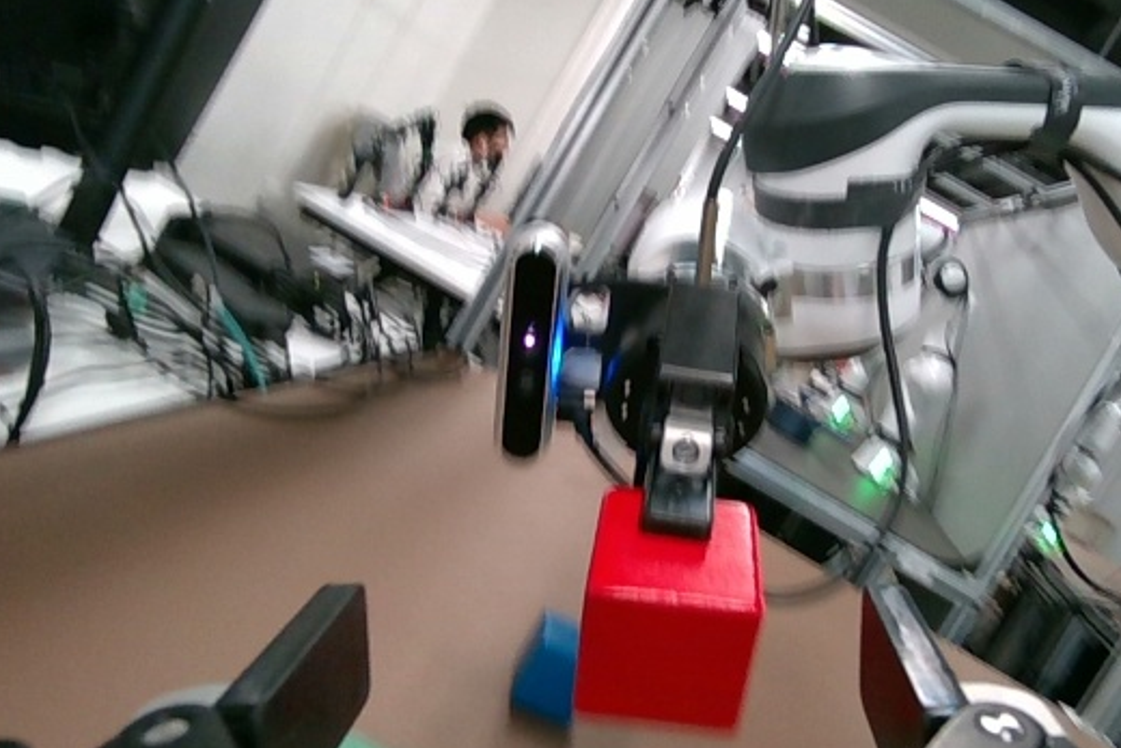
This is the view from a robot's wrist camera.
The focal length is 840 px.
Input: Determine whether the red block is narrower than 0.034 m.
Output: No
